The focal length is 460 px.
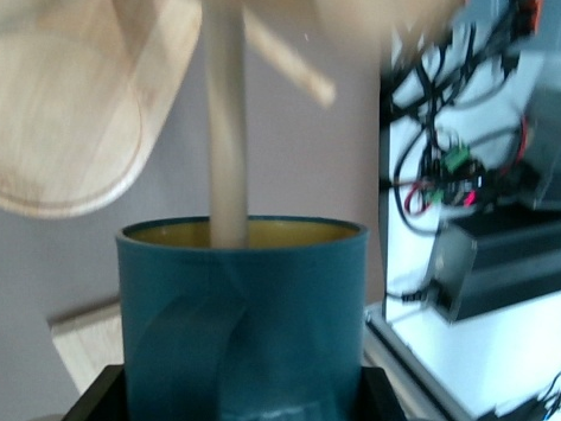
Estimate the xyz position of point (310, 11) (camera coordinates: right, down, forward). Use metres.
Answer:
(0.004, -0.024, 0.056)

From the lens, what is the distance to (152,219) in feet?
1.24

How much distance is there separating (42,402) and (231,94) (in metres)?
0.33

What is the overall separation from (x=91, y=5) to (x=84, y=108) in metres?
0.07

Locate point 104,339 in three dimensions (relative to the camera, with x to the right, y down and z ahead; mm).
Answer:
(-152, 112, 391)

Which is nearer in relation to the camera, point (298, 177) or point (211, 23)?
point (211, 23)

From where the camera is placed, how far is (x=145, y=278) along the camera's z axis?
114 millimetres

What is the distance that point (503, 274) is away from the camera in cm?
53.4

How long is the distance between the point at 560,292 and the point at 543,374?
0.33 m

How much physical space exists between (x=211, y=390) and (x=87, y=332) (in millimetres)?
326

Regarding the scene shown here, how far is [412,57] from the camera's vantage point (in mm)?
407

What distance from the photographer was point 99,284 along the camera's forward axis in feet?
1.26

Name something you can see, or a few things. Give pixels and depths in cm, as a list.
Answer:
- cup [243, 329]: 10.8 cm
- wooden peg [225, 127]: 32.7 cm

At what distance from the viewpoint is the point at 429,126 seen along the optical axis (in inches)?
18.01

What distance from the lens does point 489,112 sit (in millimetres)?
484

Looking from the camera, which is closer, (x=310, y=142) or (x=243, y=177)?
(x=243, y=177)

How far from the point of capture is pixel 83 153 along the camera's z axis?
1.060 ft

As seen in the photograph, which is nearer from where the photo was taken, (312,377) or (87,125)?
(312,377)
